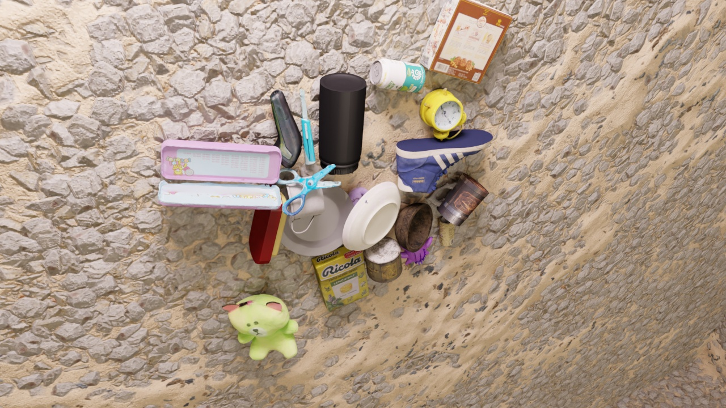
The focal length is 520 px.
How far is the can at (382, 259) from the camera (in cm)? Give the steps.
Edges: (384, 237), (384, 282)
Actual size parallel to the image plane ≈ 11.2 cm
Size in pixels = 282 − 237 = 45 px
Depth = focal length × actual size ÷ size in pixels = 520 × 11.2 ÷ 45 = 129.4 cm
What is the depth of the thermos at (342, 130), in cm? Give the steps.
Edges: (343, 73), (340, 175)
Actual size parallel to the image plane ≈ 19.7 cm
Size in pixels = √((343 − 340)² + (175 − 73)²) = 102 px
Depth = focal length × actual size ÷ size in pixels = 520 × 19.7 ÷ 102 = 100.4 cm
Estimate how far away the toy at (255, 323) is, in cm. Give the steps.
Edges: (231, 324), (298, 324)
Actual size parallel to the image plane ≈ 15.7 cm
Size in pixels = 298 − 231 = 67 px
Depth = focal length × actual size ÷ size in pixels = 520 × 15.7 ÷ 67 = 121.9 cm
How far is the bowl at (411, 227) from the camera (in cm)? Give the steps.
Edges: (414, 203), (414, 252)
Actual size parallel to the image plane ≈ 11.8 cm
Size in pixels = 252 − 203 = 49 px
Depth = focal length × actual size ÷ size in pixels = 520 × 11.8 ÷ 49 = 125.2 cm
